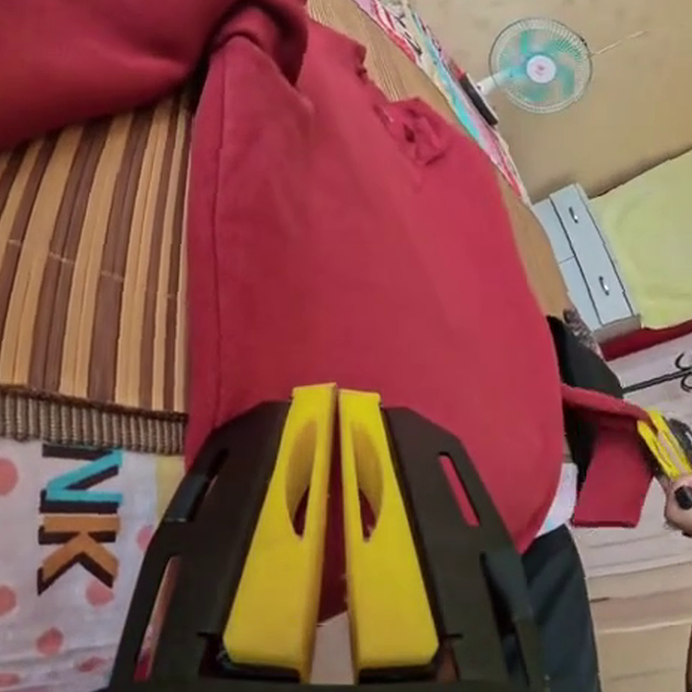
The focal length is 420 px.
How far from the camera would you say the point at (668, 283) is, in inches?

131.2 inches.

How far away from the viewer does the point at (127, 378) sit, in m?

0.221 metres.

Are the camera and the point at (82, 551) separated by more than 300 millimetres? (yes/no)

No.

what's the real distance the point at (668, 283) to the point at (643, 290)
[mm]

270 millimetres.

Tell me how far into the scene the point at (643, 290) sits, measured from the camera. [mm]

3474 millimetres.

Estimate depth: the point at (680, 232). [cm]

329.4 centimetres.

